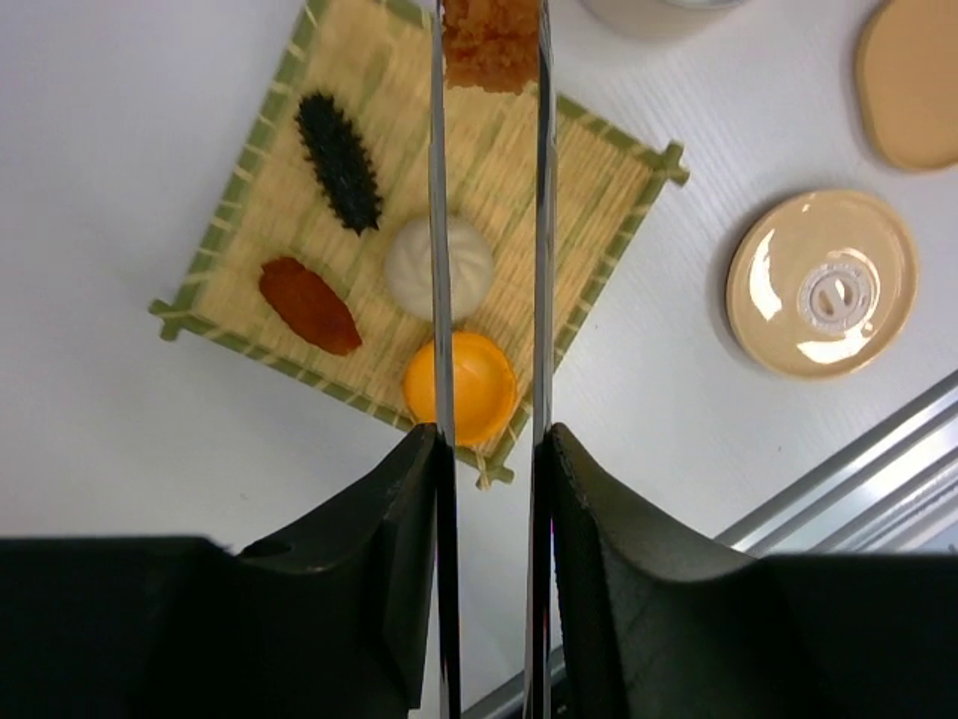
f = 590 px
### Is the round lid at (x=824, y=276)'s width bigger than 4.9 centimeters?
yes

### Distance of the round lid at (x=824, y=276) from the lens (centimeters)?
35.1 centimeters

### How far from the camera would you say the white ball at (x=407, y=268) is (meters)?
0.309 meters

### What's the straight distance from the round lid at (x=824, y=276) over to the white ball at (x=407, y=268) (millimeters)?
250 millimeters

